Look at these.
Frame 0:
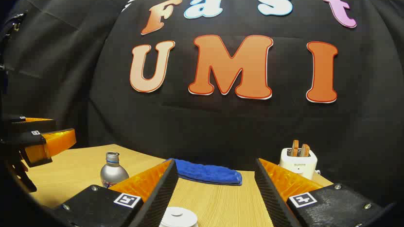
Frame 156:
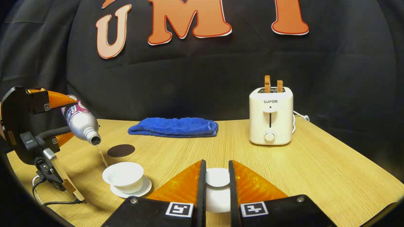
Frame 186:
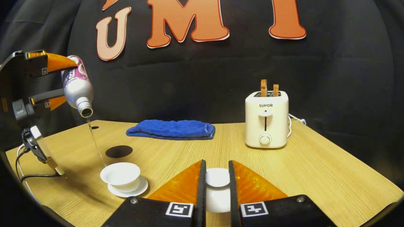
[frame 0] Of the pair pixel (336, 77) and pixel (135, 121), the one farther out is pixel (135, 121).
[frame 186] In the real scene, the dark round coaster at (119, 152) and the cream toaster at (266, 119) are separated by 47.3 cm, point to point.
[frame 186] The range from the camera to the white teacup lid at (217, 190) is 11.5 cm.
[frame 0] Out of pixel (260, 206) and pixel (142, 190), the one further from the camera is pixel (260, 206).
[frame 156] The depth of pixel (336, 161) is 23.4 cm.
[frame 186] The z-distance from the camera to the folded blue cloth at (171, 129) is 61.5 cm.
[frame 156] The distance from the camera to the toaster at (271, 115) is 36.5 cm.
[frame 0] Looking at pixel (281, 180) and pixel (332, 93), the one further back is pixel (332, 93).
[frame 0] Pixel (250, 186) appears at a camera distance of 53.3 cm.
